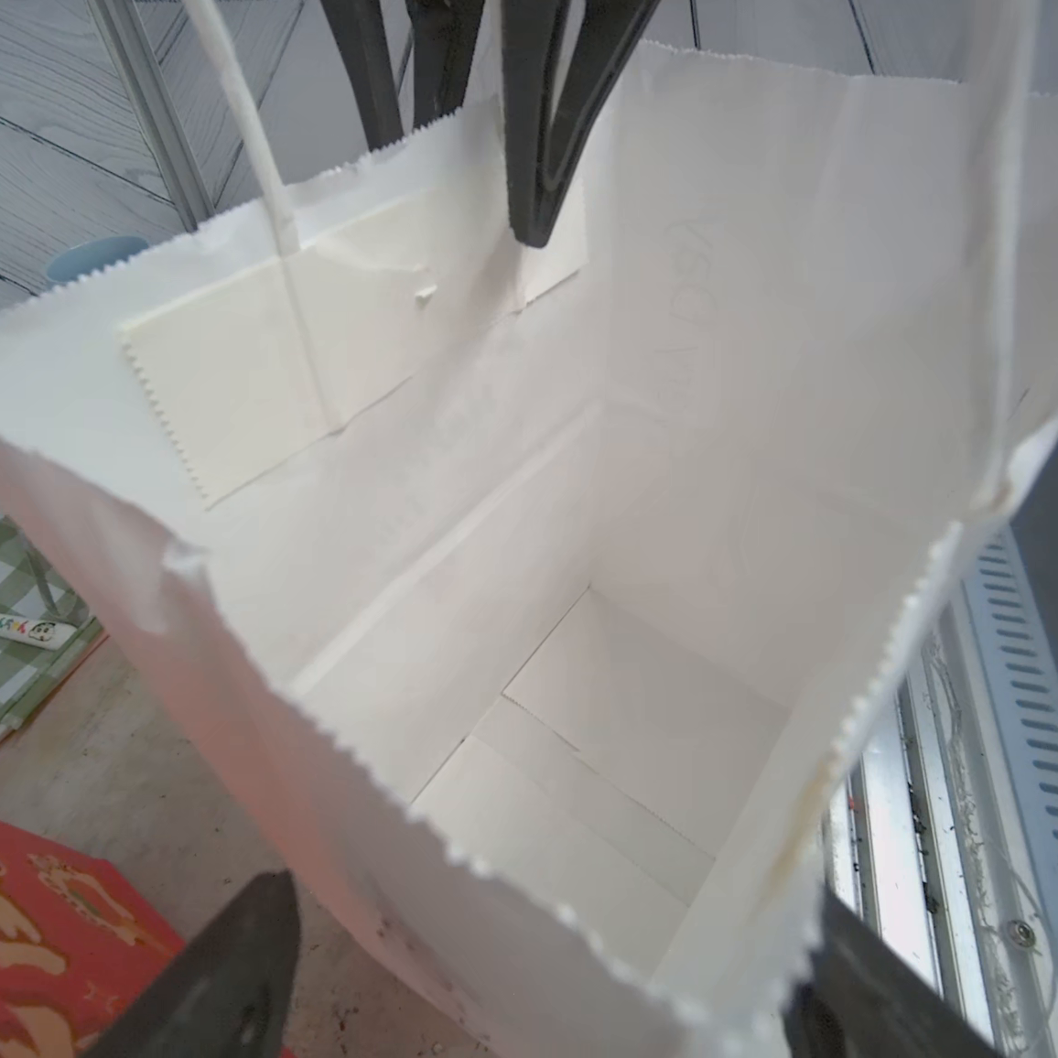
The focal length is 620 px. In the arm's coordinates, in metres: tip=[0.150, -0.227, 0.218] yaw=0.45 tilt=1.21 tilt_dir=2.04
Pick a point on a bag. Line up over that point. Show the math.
Bag: at (514, 537)
Where the gripper would land: (551, 1051)
Error right in the picture ≈ -0.006 m
Error up in the picture ≈ 0.153 m
Picture right, in the arm's axes = (cos(yaw), sin(yaw)) = (cos(0.45), sin(0.45)) = (0.900, 0.435)
Picture up, in the arm's axes = (-sin(yaw), cos(yaw)) = (-0.435, 0.900)
Move = error right * picture right + error up * picture up = -0.006 * (0.900, 0.435) + 0.153 * (-0.435, 0.900) = (-0.072, 0.135) m
Goal = tip + move = (0.150, -0.227) + (-0.072, 0.135) = (0.078, -0.092) m
Distance to move = sqrt((-0.072)^2 + 0.135^2) = 0.153 m
Lined up before moving (within 0.02 m)? 0.153 >= 0.02, so no
